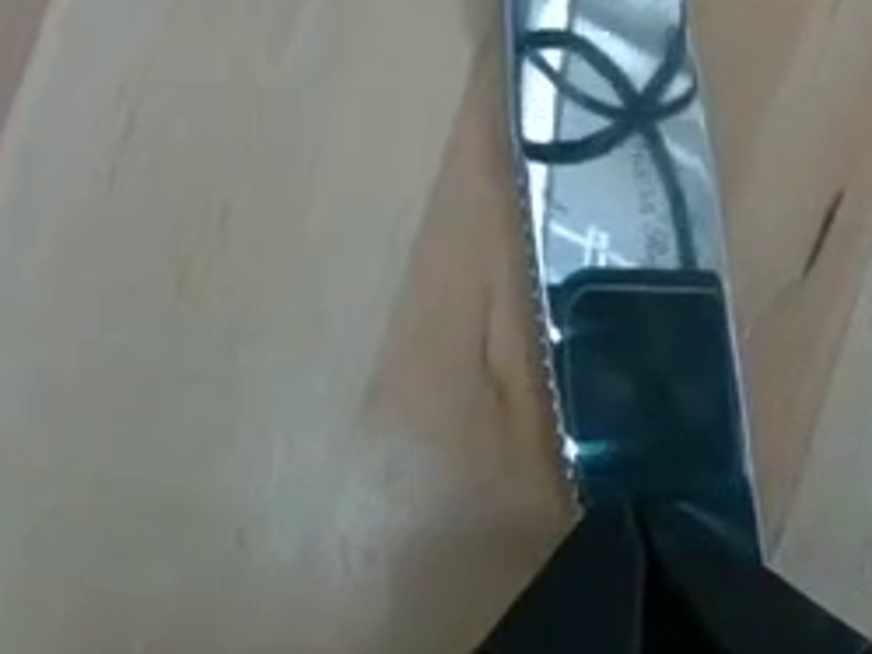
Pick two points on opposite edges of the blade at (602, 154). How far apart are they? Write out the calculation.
True size ≈ 1.8 cm
Edges: (521, 166), (705, 139)
Size in pixels = √((705 - 521)² + (166 - 139)²) = 186 px
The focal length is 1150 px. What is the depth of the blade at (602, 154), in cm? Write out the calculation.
Depth = focal length · true size / size in pixels = 1150 · 1.8 / 186 = 11.1 cm
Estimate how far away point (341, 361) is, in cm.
11.2
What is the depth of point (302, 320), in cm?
11.2
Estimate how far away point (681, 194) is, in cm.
11.0
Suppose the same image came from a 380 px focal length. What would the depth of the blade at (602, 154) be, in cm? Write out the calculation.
Depth = focal length · true size / size in pixels = 380 · 1.8 / 186 = 3.7 cm
